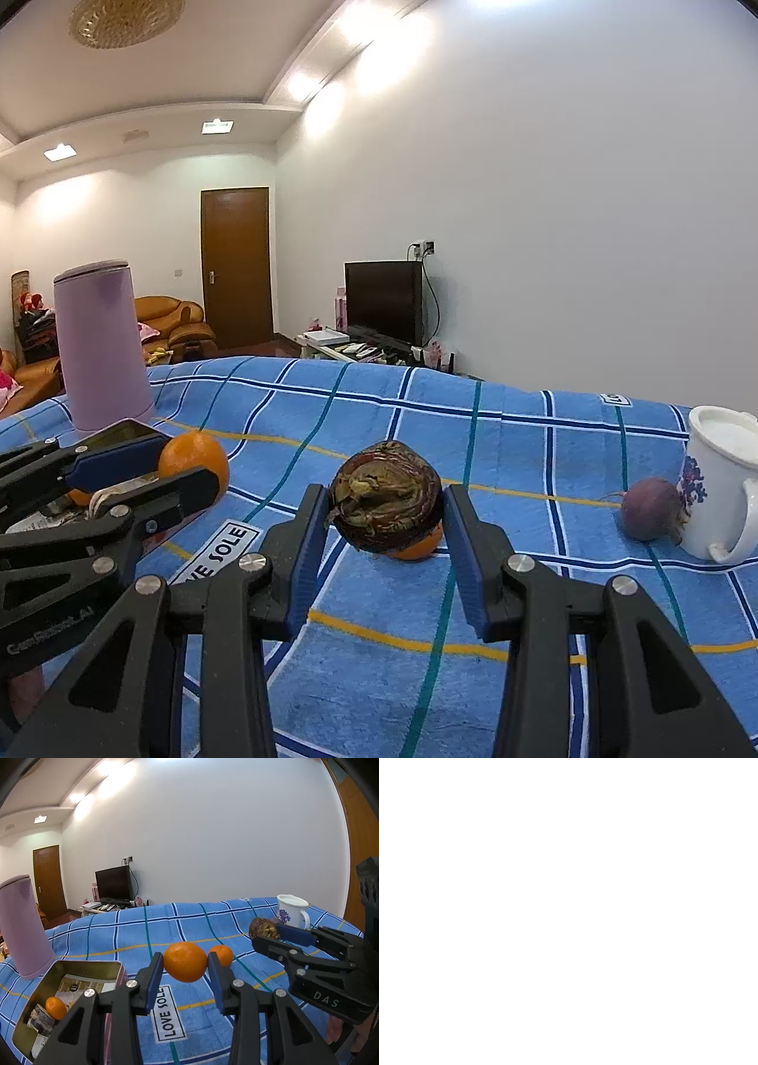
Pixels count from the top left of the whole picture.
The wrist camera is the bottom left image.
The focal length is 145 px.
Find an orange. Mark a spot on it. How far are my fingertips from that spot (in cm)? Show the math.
Where the fingertips would meet: pixel (185, 957), depth: about 13.1 cm
Orange: pixel (185, 962), depth: about 11.2 cm
Forward = object depth - fingertip depth = 11.2 - 13.1 = -1.9 cm
Right of the fingertips: about 0.0 cm
Down from the fingertips: about -0.1 cm
Distance = sqrt(forward^2 + right^2 + down^2) = sqrt((-1.9)^2 + 0.0^2 + (-0.1)^2) = 1.9 cm
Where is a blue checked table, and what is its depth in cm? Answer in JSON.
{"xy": [133, 928], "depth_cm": 33.0}
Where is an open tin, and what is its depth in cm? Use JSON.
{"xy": [71, 966], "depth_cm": 18.8}
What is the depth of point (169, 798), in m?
1.131
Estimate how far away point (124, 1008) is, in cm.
5.6
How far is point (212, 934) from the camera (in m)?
0.343
